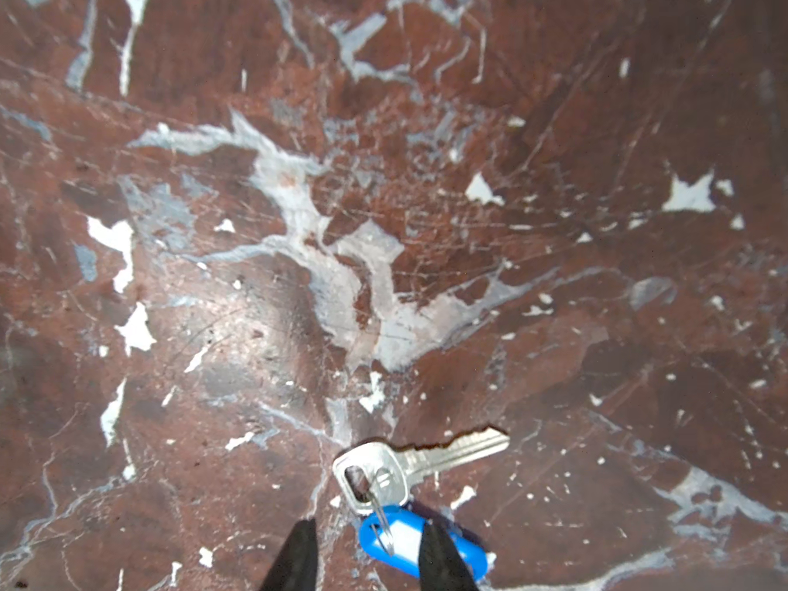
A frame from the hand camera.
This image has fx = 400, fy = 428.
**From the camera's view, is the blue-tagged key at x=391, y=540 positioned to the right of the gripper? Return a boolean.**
true

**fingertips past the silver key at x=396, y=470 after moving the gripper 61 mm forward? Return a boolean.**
true

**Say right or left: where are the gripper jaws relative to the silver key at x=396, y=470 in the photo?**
left

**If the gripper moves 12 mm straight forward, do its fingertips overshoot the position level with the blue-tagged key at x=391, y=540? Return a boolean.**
false

